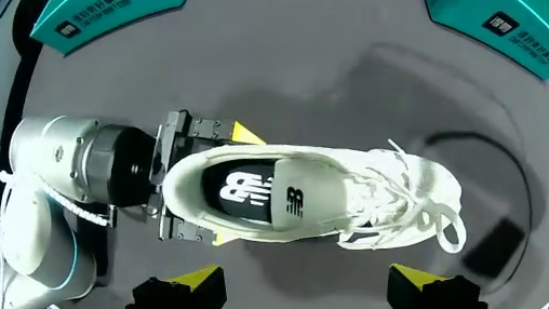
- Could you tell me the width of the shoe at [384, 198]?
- I'd estimate 2.6 inches.
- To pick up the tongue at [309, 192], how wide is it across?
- I'd say 2.2 inches.
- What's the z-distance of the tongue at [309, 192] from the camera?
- 6.5 inches, roughly.
